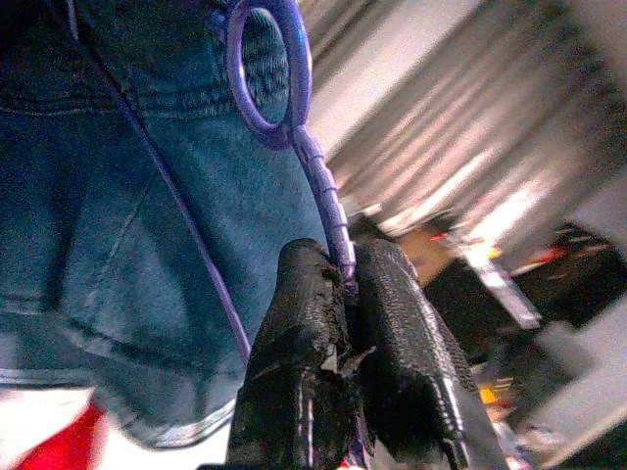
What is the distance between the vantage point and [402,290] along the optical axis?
7.0cm

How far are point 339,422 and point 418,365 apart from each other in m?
0.015

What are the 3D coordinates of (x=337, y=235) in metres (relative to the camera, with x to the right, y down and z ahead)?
(0.005, 0.001, 0.083)

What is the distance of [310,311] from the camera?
0.210ft

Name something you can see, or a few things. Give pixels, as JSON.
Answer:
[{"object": "purple hanger", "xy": [270, 74]}]

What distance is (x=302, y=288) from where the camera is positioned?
0.069 metres

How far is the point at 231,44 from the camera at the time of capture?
0.104 meters

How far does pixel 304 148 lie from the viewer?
0.289 feet

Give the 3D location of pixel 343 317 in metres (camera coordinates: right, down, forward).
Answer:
(0.006, 0.015, 0.069)

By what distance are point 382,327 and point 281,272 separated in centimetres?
2.3

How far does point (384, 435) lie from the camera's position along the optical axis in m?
0.060

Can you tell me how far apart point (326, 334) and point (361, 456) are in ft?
0.073

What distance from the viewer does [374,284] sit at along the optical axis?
0.072 metres

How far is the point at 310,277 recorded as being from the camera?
0.235 feet

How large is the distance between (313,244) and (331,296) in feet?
0.055
